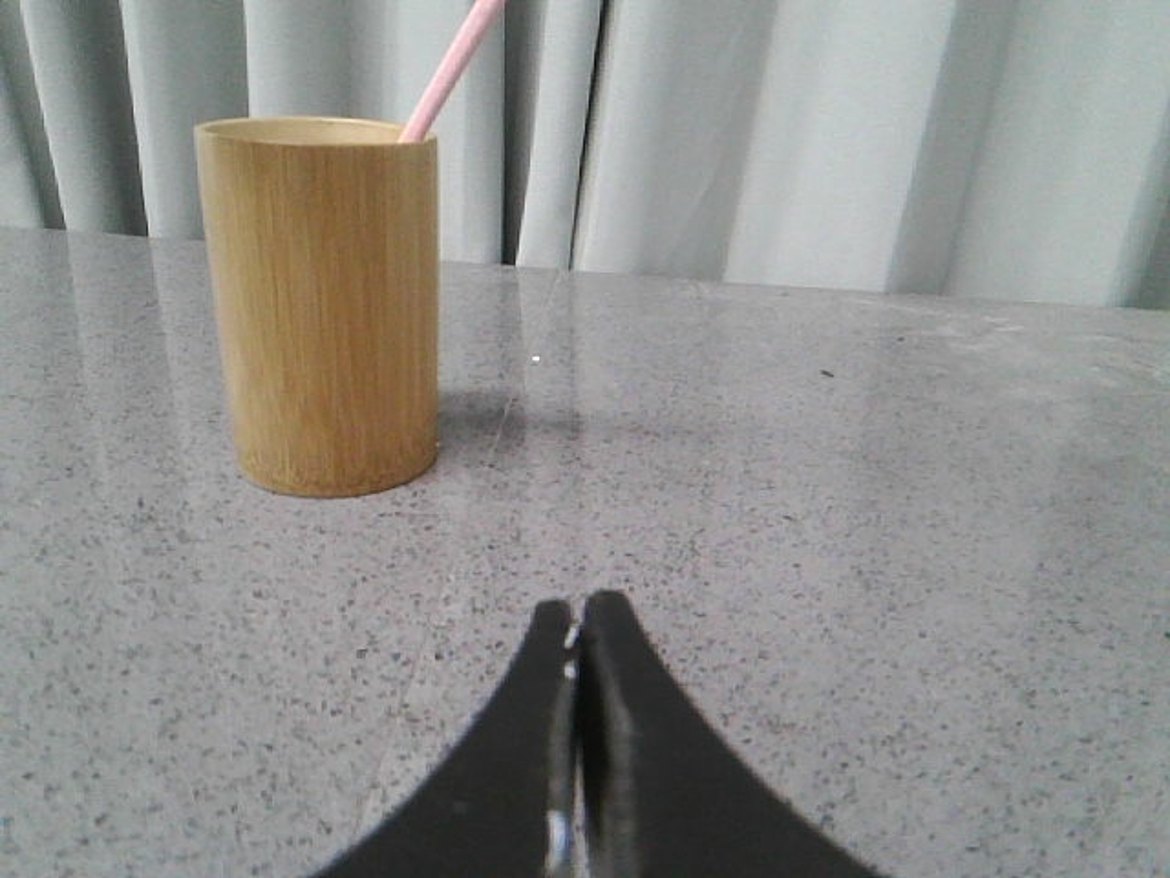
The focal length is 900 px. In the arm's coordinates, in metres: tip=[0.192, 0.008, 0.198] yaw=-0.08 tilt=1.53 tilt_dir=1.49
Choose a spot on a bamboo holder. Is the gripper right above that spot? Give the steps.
Bamboo holder: pixel (319, 205)
Spot straight below the gripper: below the image
Gap right in the image: about -0.089 m
Gap up in the image: about 0.202 m
Image right, in the arm's axes = (cos(yaw), sin(yaw)) = (cos(-0.08), sin(-0.08)) = (0.997, -0.080)
Image up, in the arm's axes = (-sin(yaw), cos(yaw)) = (0.080, 0.997)
Move = gap right * image right + gap up * image up = -0.089 * (0.997, -0.080) + 0.202 * (0.080, 0.997) = (-0.073, 0.209) m
Target = tip + move = (0.192, 0.008) + (-0.073, 0.209) = (0.119, 0.217) m
Length of the move = sqrt((-0.073)^2 + 0.209^2) = 0.221 m
Lined up (within 0.02 m)? 0.221 >= 0.02, so no
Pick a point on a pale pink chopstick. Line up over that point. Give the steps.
Pale pink chopstick: pixel (461, 41)
Spot straight below the gripper: below the image
Gap right in the image: about -0.042 m
Gap up in the image: about 0.229 m
Image right, in the arm's axes = (cos(yaw), sin(yaw)) = (cos(-0.08), sin(-0.08)) = (0.997, -0.080)
Image up, in the arm's axes = (-sin(yaw), cos(yaw)) = (0.080, 0.997)
Move = gap right * image right + gap up * image up = -0.042 * (0.997, -0.080) + 0.229 * (0.080, 0.997) = (-0.024, 0.232) m
Target = tip + move = (0.192, 0.008) + (-0.024, 0.232) = (0.168, 0.240) m
Length of the move = sqrt((-0.024)^2 + 0.232^2) = 0.233 m
Lined up already (within 0.02 m)? 0.233 >= 0.02, so no
